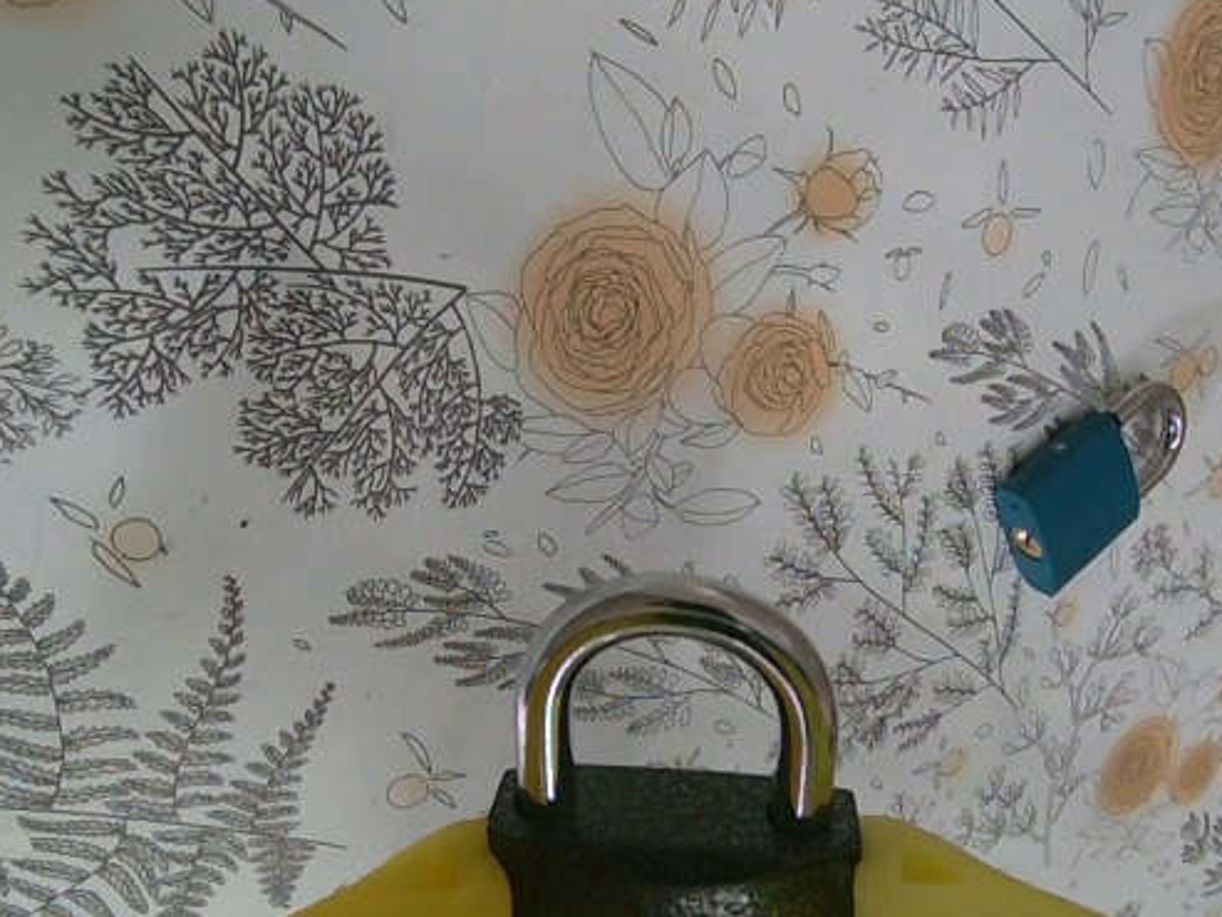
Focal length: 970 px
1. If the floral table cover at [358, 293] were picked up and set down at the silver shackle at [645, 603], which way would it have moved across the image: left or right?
right
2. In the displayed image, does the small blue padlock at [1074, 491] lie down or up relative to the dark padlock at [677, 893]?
up
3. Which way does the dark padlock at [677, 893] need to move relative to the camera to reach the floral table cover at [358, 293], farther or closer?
farther
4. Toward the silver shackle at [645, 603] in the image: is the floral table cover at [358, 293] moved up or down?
down
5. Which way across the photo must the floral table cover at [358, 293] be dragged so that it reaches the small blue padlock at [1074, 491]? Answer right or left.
right
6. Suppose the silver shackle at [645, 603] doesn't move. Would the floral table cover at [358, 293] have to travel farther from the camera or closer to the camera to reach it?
closer
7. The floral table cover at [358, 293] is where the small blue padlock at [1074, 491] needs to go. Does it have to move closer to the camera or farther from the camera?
closer
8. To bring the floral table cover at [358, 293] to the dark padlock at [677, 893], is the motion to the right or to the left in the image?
right
